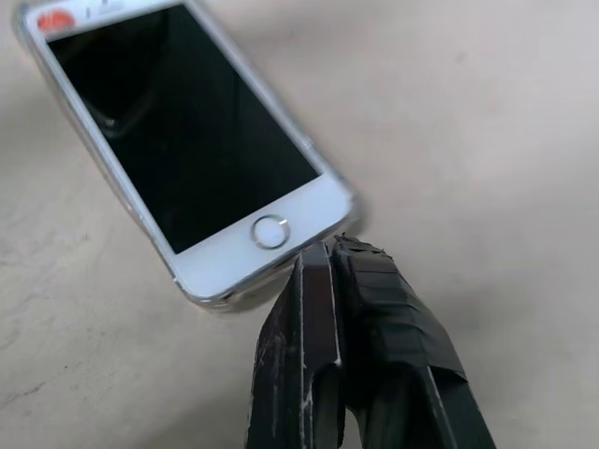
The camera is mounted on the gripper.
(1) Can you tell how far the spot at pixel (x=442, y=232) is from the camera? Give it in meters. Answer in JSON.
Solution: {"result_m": 0.13}
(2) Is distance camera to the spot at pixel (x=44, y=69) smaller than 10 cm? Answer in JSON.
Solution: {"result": false}
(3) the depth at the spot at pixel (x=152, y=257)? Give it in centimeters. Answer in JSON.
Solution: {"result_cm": 11}
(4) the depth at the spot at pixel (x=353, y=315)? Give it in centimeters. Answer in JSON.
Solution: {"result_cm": 7}
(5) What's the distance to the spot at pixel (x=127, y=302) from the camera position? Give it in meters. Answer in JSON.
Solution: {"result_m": 0.11}
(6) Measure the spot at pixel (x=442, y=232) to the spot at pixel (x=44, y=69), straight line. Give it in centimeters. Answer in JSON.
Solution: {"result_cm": 15}
